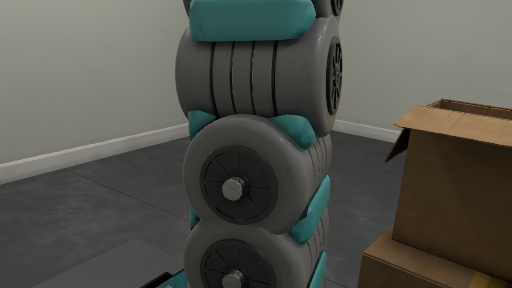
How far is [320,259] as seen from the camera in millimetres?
359

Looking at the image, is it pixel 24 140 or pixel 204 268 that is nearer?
pixel 204 268

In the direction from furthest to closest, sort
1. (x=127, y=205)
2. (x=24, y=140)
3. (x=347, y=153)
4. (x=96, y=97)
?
1. (x=347, y=153)
2. (x=96, y=97)
3. (x=24, y=140)
4. (x=127, y=205)

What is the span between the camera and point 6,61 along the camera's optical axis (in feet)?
6.245

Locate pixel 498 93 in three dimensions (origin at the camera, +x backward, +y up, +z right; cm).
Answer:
(-279.8, 35.3, 169.5)

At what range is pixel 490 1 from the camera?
272.0 centimetres

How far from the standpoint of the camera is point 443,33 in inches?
114.87

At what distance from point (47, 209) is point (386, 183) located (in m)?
1.784

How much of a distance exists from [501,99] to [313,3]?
3044 millimetres

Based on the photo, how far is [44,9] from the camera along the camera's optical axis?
1998mm

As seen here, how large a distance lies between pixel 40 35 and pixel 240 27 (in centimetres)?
209.4

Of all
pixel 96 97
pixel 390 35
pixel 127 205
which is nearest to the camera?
pixel 127 205

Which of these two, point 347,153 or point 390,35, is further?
point 390,35

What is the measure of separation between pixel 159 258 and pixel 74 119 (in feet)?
6.415

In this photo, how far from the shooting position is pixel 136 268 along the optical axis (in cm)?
51.8

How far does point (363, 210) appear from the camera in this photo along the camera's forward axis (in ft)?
6.451

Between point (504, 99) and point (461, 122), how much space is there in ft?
8.489

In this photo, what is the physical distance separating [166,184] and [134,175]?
0.730 feet

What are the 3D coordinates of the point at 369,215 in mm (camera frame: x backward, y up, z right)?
(-1916, -342, 543)

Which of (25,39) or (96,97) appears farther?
(96,97)

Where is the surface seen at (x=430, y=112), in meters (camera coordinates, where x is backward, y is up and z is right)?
(-0.680, 0.053, 0.296)

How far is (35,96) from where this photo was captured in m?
2.051

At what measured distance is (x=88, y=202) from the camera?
6.089ft
